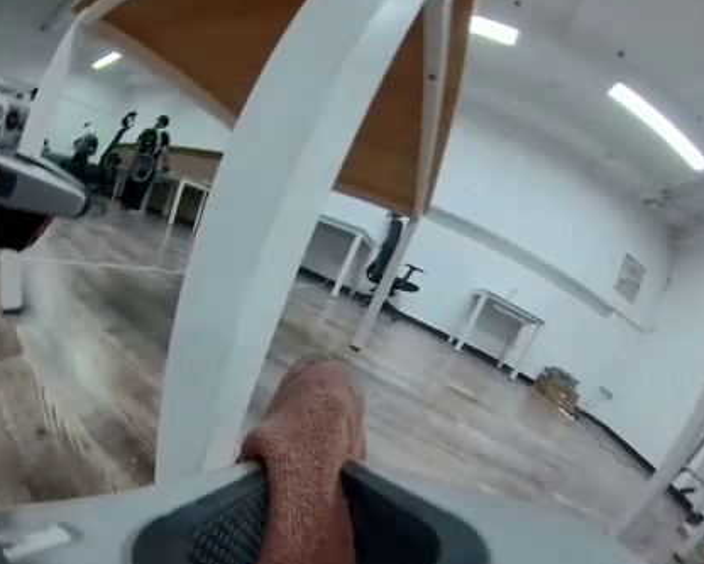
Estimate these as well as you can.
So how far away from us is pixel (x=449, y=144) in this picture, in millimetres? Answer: About 3168 millimetres.
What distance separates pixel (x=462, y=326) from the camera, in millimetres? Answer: Its depth is about 3190 millimetres.
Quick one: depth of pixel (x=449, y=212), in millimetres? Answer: Maybe 3189 millimetres.
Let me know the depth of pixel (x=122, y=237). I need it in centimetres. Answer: Close to 140.9 centimetres.
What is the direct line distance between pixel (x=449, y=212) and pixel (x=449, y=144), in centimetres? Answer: Roughly 89.9 centimetres in a straight line.
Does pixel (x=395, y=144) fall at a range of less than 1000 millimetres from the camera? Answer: Yes.
